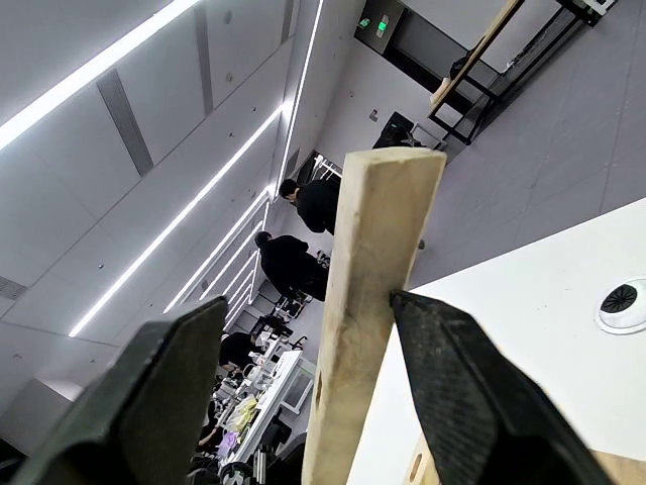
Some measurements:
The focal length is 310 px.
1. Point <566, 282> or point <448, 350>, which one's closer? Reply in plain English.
Depth-wise, of point <448, 350> and point <566, 282>, the nearer is point <448, 350>.
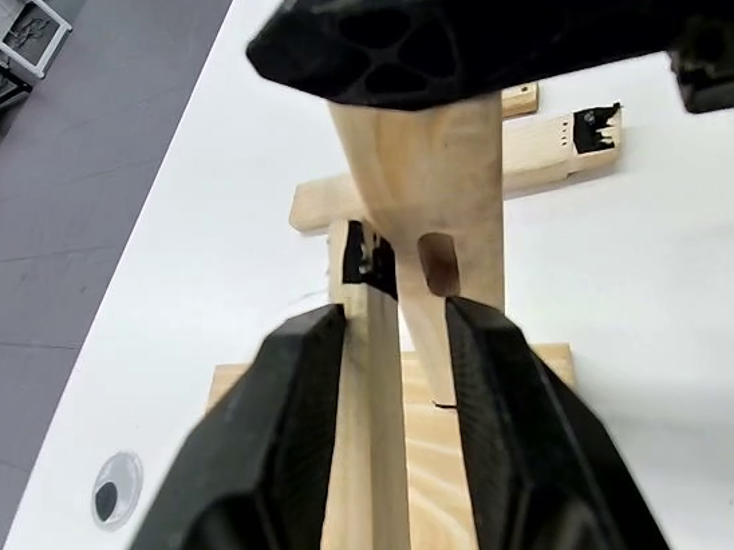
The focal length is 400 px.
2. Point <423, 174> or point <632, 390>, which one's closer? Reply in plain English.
Depth-wise, of point <632, 390> and point <423, 174>, the nearer is point <423, 174>.
